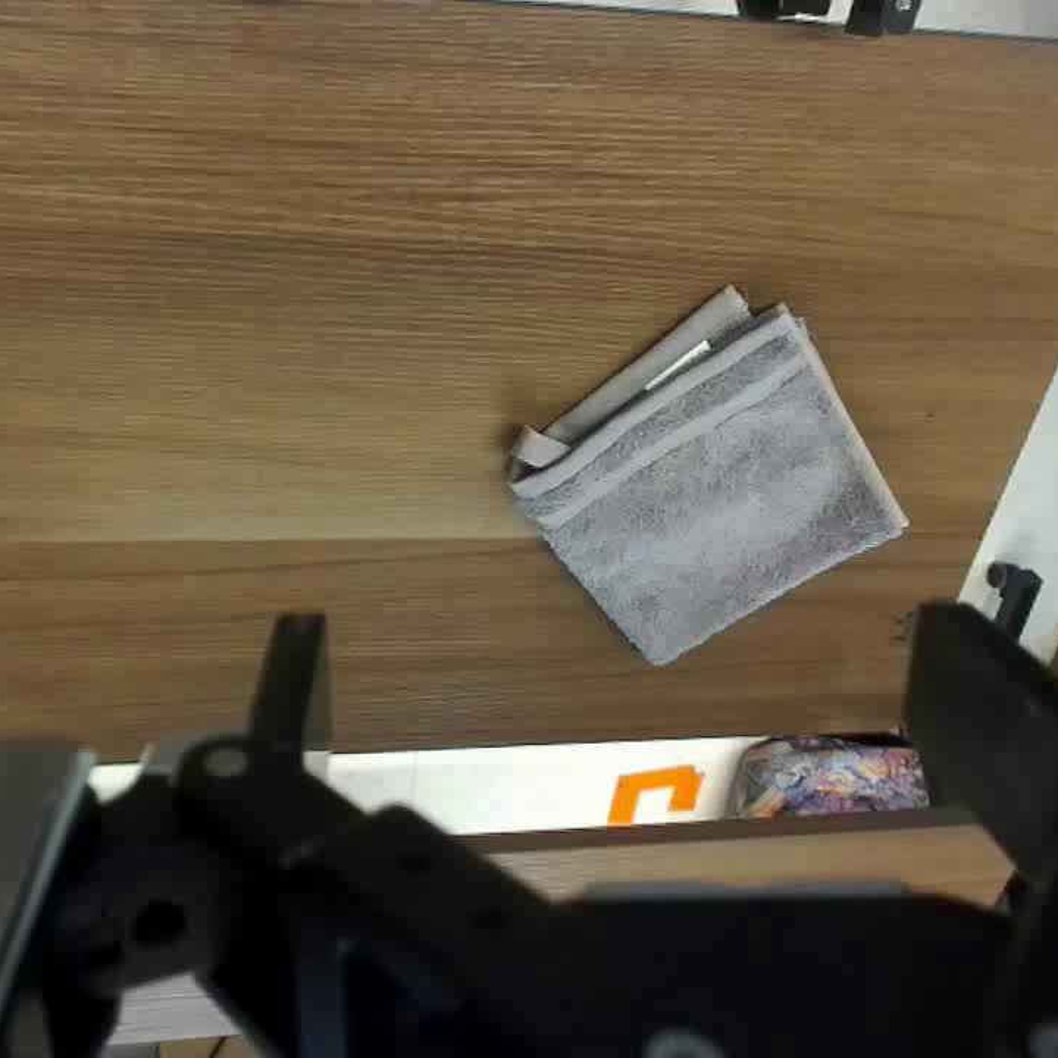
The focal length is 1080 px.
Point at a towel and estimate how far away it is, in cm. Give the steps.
Location: (716, 485)
Edges: (565, 568), (845, 412)
Apparent span = √((845 - 565)² + (568 - 412)²) = 321 px
Actual span ≈ 17.7 cm
Depth = focal length × actual span / apparent span = 1080 × 17.7 / 321 = 59.6 cm
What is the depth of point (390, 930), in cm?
8.3
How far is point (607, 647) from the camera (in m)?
0.68
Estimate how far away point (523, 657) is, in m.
0.68
